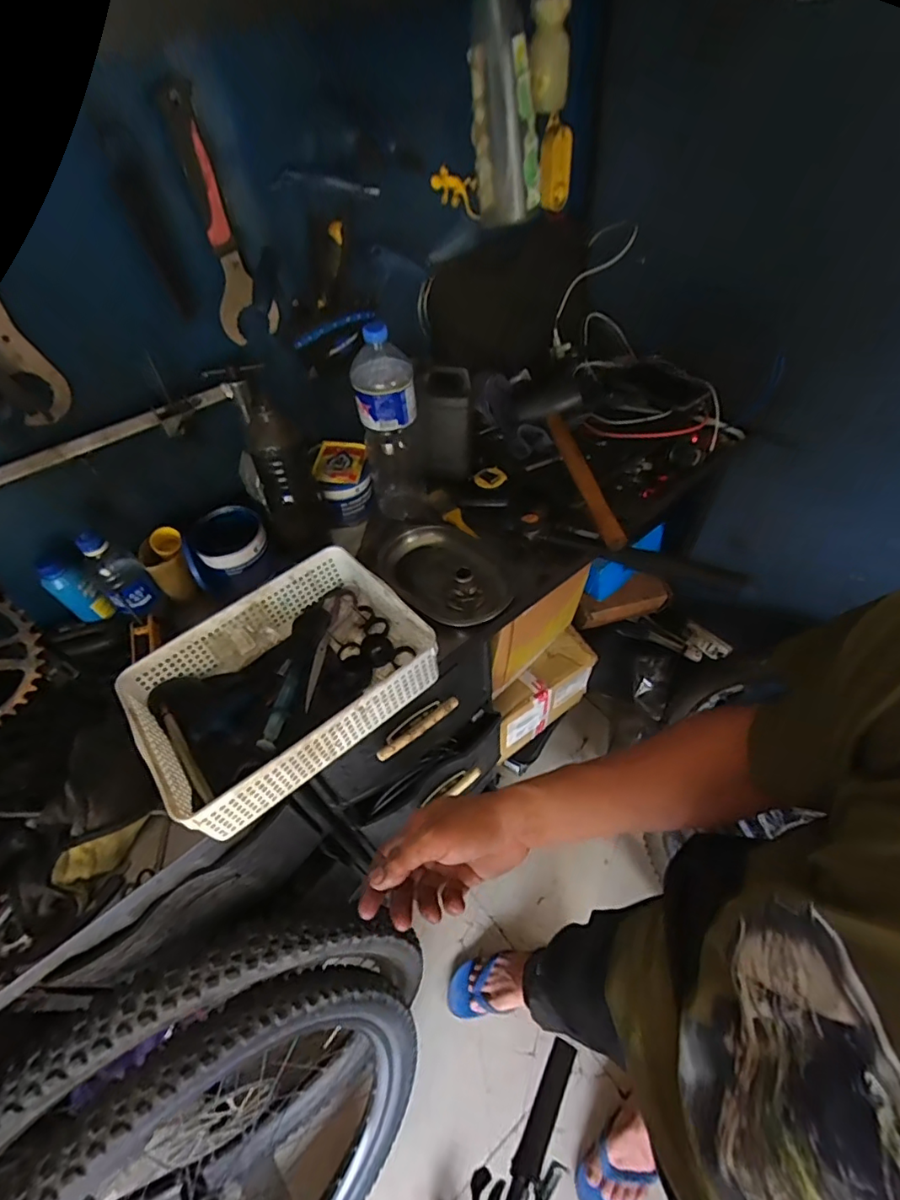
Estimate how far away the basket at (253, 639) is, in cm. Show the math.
Edge pixels: (151, 777), (408, 606)
Physical size across the view ≈ 39.0 cm
Size in the image = √((408 - 151)² + (777 - 606)²) = 309 px
Focal length ≈ 530 px
Distance from the camera = focal length · physical size / size in the image = 530 · 39.0 / 309 = 66.9 cm
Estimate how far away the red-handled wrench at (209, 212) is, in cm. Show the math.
Edge pixels: (167, 77), (244, 345)
Physical size across the view ≈ 32.2 cm
Size in the image = √((244 - 167)² + (345 - 77)²) = 279 px
Distance from the camera = focal length · physical size / size in the image = 530 · 32.2 / 279 = 61.2 cm
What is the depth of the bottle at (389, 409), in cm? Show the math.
Edge pixels: (376, 320), (397, 520)
Physical size across the view ≈ 31.0 cm
Size in the image = √((397 - 376)² + (520 - 320)²) = 201 px
Distance from the camera = focal length · physical size / size in the image = 530 · 31.0 / 201 = 81.7 cm
